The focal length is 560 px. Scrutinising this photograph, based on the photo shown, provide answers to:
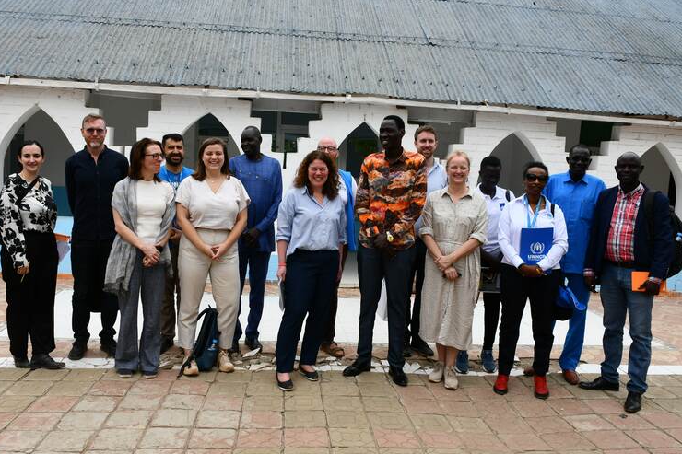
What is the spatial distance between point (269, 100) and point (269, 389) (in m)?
5.32

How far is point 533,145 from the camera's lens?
895 centimetres

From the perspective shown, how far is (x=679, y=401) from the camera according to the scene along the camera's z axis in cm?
470

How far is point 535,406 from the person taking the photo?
14.6 ft

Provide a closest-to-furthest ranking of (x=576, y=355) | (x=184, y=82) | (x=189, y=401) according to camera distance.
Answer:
(x=189, y=401) < (x=576, y=355) < (x=184, y=82)

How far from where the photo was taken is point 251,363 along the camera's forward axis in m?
5.00

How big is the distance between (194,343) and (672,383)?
429 centimetres

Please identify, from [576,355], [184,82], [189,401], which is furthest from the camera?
[184,82]

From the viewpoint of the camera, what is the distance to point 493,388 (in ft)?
15.6

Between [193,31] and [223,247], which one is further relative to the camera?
[193,31]

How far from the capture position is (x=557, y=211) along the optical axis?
4.58m

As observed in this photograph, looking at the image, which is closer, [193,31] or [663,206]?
[663,206]

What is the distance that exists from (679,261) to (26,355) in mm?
5422

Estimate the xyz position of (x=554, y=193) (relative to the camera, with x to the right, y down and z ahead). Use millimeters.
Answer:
(1882, -293, 4977)

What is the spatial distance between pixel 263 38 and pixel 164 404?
6900mm

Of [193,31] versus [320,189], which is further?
[193,31]

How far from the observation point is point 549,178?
5184 millimetres

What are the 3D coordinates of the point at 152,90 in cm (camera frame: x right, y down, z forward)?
(-270, -195, 794)

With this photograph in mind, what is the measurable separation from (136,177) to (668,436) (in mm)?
4408

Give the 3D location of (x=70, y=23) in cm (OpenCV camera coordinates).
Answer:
(-449, -338, 916)

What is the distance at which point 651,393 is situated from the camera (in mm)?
4856

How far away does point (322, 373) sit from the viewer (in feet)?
15.9

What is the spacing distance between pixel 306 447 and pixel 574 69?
27.7 ft
